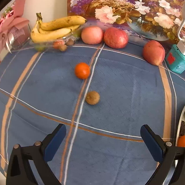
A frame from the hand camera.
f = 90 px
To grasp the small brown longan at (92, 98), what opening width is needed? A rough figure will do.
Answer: 1 inch
